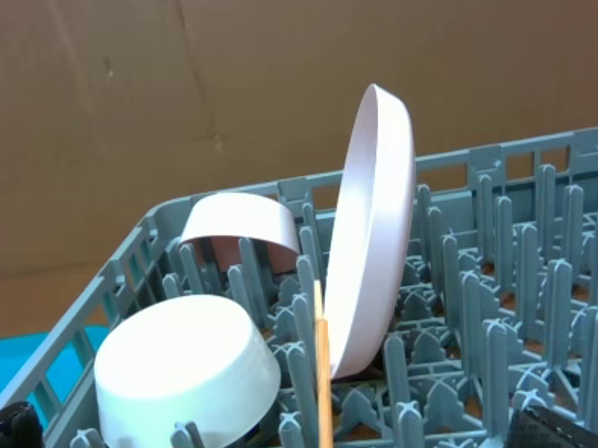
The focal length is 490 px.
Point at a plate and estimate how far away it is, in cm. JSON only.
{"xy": [372, 224], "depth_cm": 22.6}
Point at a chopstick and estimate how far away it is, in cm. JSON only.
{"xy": [324, 407], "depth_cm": 26.8}
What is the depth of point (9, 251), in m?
0.703
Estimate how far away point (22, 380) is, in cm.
28.1
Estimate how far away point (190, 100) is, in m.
0.578
